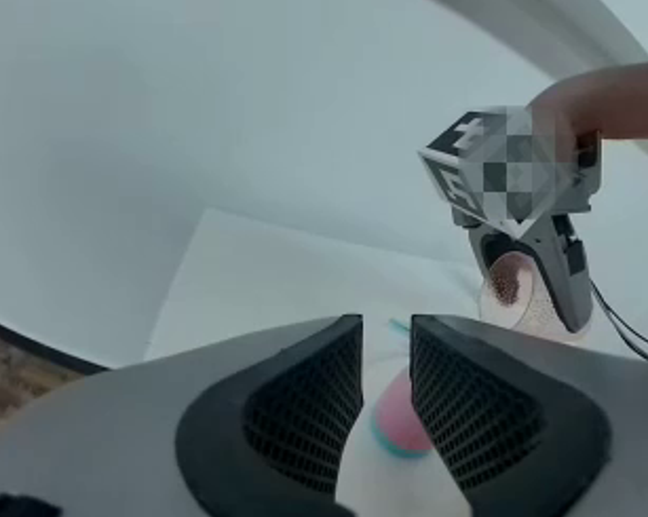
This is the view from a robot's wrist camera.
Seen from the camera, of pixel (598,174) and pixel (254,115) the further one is pixel (254,115).
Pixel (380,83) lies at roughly 57.1 cm from the camera.
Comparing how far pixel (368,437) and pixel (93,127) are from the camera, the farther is pixel (93,127).
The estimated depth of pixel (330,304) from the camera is 52.7 cm.
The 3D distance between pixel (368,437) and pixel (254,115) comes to 56.3 cm.
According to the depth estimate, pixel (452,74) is 56.7 cm from the camera.
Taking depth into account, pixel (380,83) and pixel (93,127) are 60.9 cm apart.
